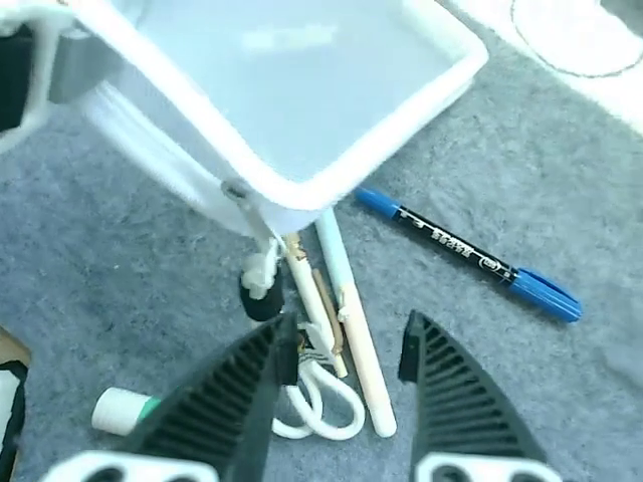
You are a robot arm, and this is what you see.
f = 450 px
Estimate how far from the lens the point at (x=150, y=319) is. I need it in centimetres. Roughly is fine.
I'd say 25 centimetres.

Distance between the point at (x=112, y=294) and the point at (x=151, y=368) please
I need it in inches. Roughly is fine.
Roughly 2 inches.

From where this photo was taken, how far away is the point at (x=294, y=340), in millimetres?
It's about 119 millimetres away.

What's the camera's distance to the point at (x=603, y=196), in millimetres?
I'd estimate 272 millimetres.

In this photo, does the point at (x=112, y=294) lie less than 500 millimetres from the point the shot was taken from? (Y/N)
Y

